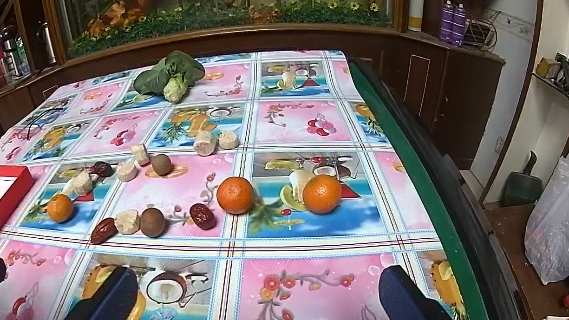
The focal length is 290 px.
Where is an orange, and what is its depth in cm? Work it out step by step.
Position in the image: (321, 194)
Edges: (302, 194), (341, 194)
Size in the image = 341 - 302 = 39 px
True size ≈ 3.4 cm
Distance from the camera = focal length × true size / size in the image = 290 × 3.4 / 39 = 25.3 cm
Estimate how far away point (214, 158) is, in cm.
33.2
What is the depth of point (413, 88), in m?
1.212
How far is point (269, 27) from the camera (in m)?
1.128
